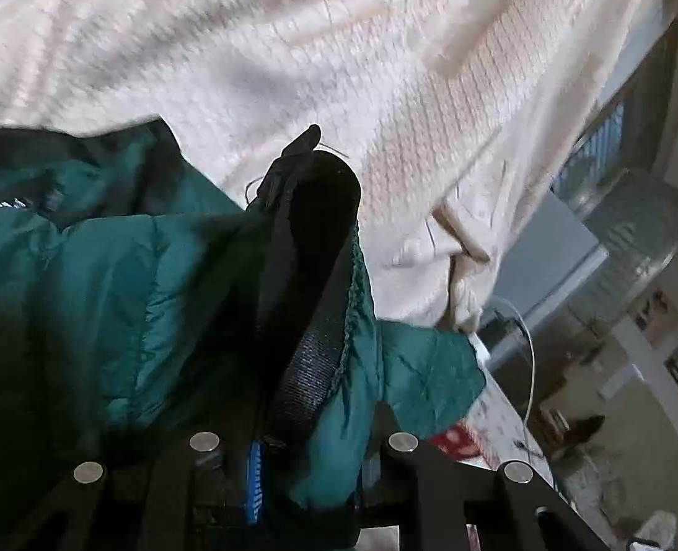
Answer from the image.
Q1. please estimate depth for point (557, 436)
Round it.
A1. Roughly 120 inches.

Q2. Between point (371, 161) and point (144, 28), what's the distance? Round it.
A2. Roughly 9 inches.

Q3. Please identify which of point (144, 28) and point (371, 161) is nearest the camera.
A3. Point (144, 28), I think.

Q4. Verify: point (47, 351) has smaller depth from the camera than point (369, 229).
A4. Yes.

Q5. does the camera sit more than 10 inches from point (461, 108)
A5. Yes.

Q6. What is the depth value of point (332, 358)? Round it.
A6. Close to 3 inches.

Q7. Straight-line distance, point (461, 108) to point (47, 351)? Round it.
A7. I'd say 16 inches.

